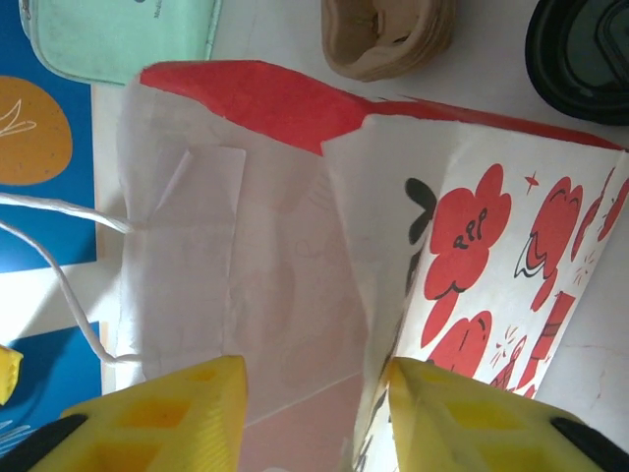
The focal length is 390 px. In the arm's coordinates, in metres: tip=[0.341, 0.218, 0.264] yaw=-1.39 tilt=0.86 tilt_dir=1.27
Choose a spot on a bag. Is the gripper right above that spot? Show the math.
Bag: at (442, 238)
Where the gripper would land: (576, 258)
Gap right in the image ≈ 0.018 m (measured parallel to the ground, though from here the point appears left of the landing spot)
Gap up in the image ≈ 0.032 m
Image right, in the arm's axes = (cos(yaw), sin(yaw)) = (cos(-1.39), sin(-1.39)) = (0.180, -0.984)
Image up, in the arm's axes = (-sin(yaw), cos(yaw)) = (0.984, 0.180)
Move = gap right * image right + gap up * image up = 0.018 * (0.180, -0.984) + 0.032 * (0.984, 0.180) = (0.035, -0.012) m
New position = tip + move = (0.341, 0.218) + (0.035, -0.012) = (0.376, 0.206) m
Length of the move = sqrt(0.035^2 + (-0.012)^2) = 0.037 m
Lined up (within 0.02 m)? 0.037 >= 0.02, so no
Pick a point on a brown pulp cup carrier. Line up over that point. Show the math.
Brown pulp cup carrier: at (376, 39)
Where the gripper would land: (576, 258)
Gap right in the image ≈ -0.152 m
Gap up in the image ≈ 0.176 m
Image right, in the arm's axes = (cos(yaw), sin(yaw)) = (cos(-1.39), sin(-1.39)) = (0.180, -0.984)
Image up, in the arm's axes = (-sin(yaw), cos(yaw)) = (0.984, 0.180)
Move = gap right * image right + gap up * image up = -0.152 * (0.180, -0.984) + 0.176 * (0.984, 0.180) = (0.146, 0.181) m
New position = tip + move = (0.341, 0.218) + (0.146, 0.181) = (0.487, 0.399) m
Length of the move = sqrt(0.146^2 + 0.181^2) = 0.233 m
Lined up before moving (within 0.02 m)? 0.233 >= 0.02, so no
